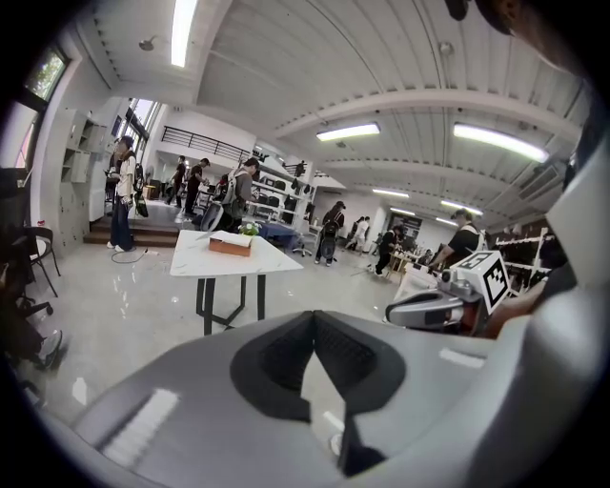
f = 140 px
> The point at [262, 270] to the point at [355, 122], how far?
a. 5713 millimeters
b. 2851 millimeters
b
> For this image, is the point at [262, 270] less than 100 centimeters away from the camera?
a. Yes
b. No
a
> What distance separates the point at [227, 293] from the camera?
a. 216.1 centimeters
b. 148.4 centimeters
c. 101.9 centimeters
b
